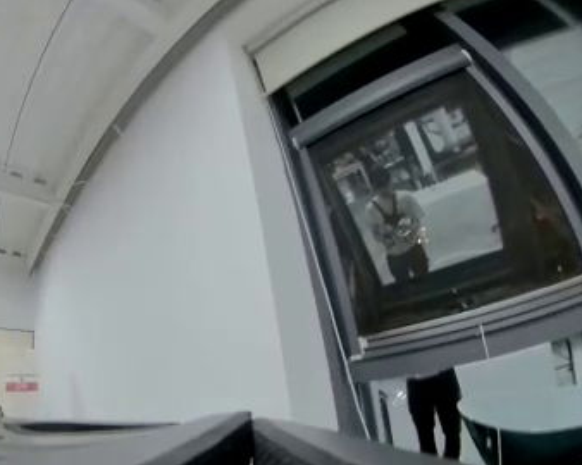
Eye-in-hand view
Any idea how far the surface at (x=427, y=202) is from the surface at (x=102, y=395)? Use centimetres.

142.0 centimetres

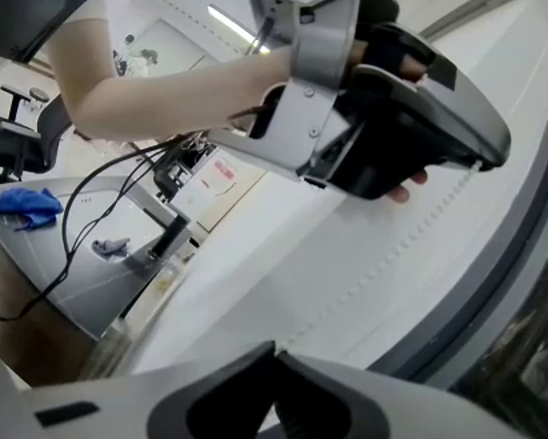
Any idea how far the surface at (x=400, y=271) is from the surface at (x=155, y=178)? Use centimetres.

247.2 centimetres

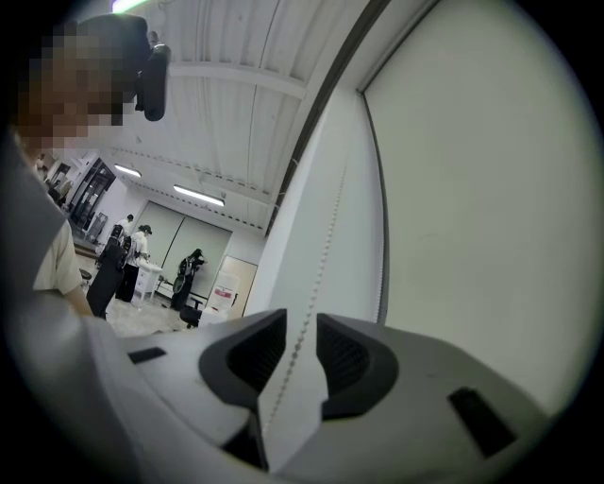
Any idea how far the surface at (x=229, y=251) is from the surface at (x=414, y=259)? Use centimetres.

407.7 centimetres

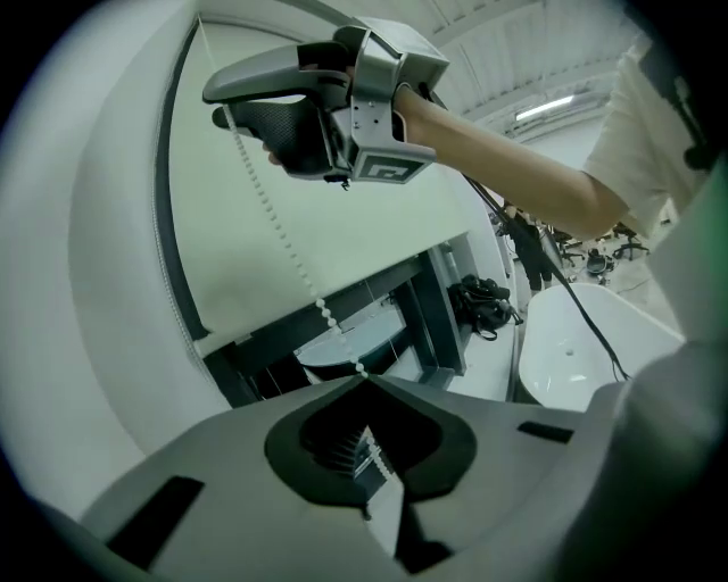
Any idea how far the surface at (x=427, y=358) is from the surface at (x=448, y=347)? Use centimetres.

13.9 centimetres

